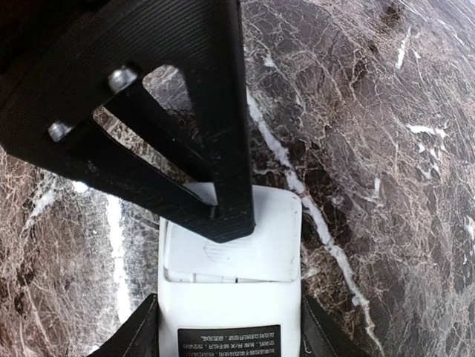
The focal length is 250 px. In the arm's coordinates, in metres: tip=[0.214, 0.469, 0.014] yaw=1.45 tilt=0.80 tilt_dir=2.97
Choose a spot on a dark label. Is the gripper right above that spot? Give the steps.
Dark label: pixel (249, 341)
Spot straight below the gripper: (231, 308)
Gap right in the picture: about 0.006 m
Gap up in the picture: about -0.010 m
Picture right, in the arm's axes = (cos(yaw), sin(yaw)) = (cos(1.45), sin(1.45)) = (0.121, 0.993)
Picture up, in the arm's axes = (-sin(yaw), cos(yaw)) = (-0.993, 0.121)
Move = gap right * picture right + gap up * picture up = 0.006 * (0.121, 0.993) + (-0.010) * (-0.993, 0.121) = (0.011, 0.005) m
New position = tip + move = (0.214, 0.469) + (0.011, 0.005) = (0.225, 0.474) m
Distance to move = sqrt(0.011^2 + 0.005^2) = 0.012 m
Lined up (within 0.02 m)? 0.012 < 0.02, so yes
